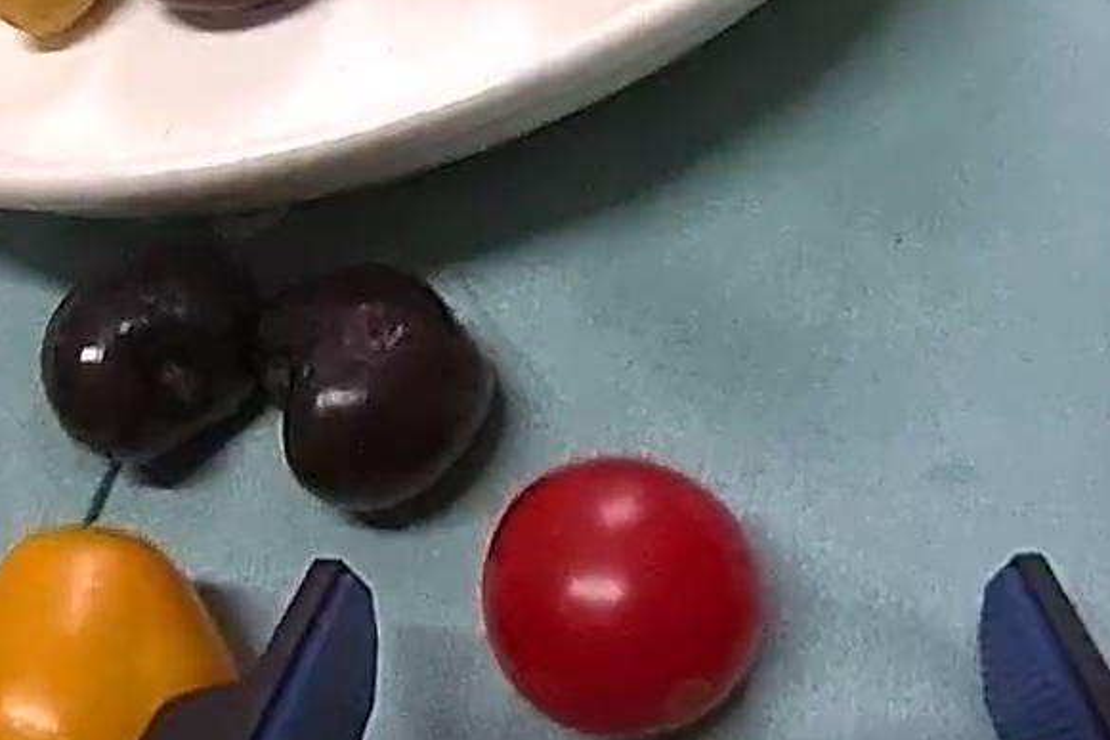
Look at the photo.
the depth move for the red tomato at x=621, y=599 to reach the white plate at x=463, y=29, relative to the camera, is farther
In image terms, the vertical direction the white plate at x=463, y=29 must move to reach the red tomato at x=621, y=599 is down.
